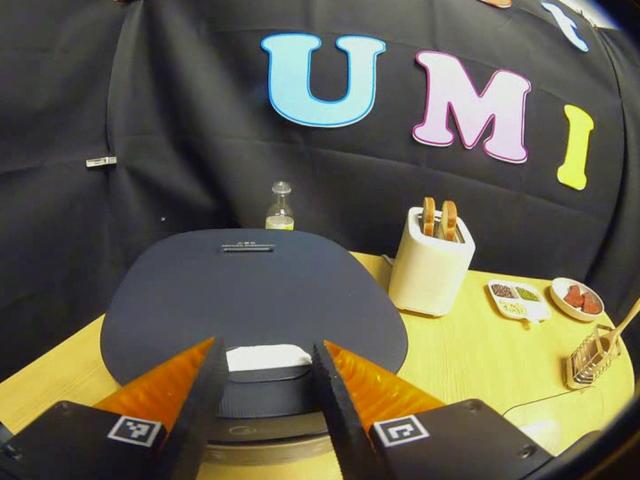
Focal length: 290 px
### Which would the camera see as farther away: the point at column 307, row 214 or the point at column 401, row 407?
The point at column 307, row 214

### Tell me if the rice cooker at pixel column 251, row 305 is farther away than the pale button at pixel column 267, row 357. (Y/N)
Y

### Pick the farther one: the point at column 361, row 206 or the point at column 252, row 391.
The point at column 361, row 206

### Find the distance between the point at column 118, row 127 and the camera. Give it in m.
0.650 m

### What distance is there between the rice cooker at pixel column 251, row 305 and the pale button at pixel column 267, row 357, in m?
0.058 m

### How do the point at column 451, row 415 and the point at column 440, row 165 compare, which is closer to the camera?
The point at column 451, row 415

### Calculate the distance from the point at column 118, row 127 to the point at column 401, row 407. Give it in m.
0.969 m

